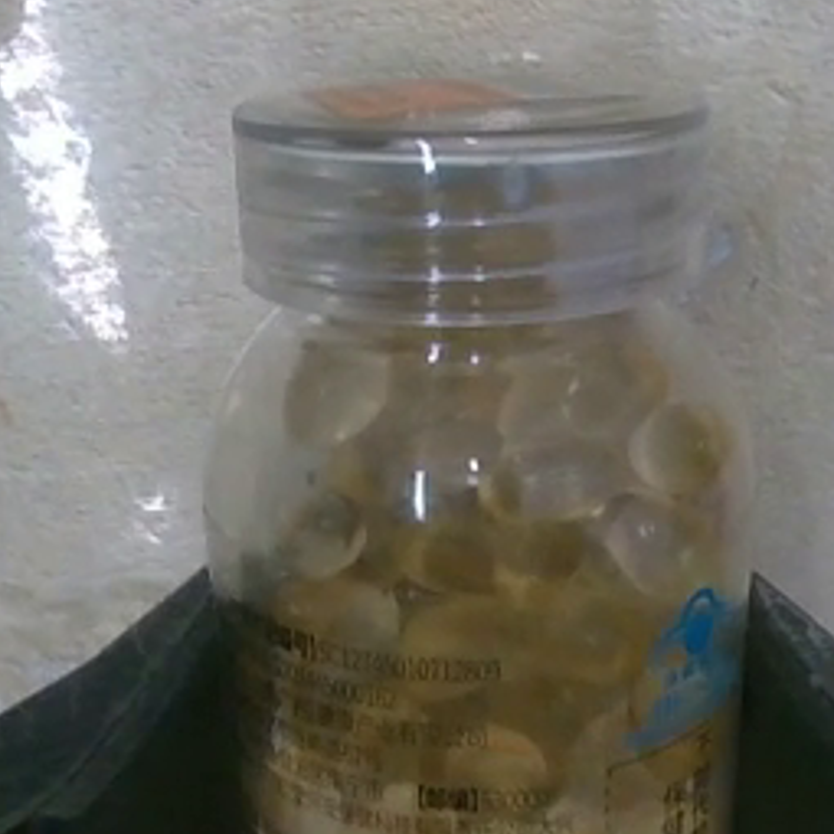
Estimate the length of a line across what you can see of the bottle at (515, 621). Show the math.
Physical size ≈ 4.3 cm
Edges: (230, 621), (740, 621)
Apparent size = 740 - 230 = 510 px
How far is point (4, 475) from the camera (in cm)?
14.5
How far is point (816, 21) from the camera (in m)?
0.13
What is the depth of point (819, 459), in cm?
14.7
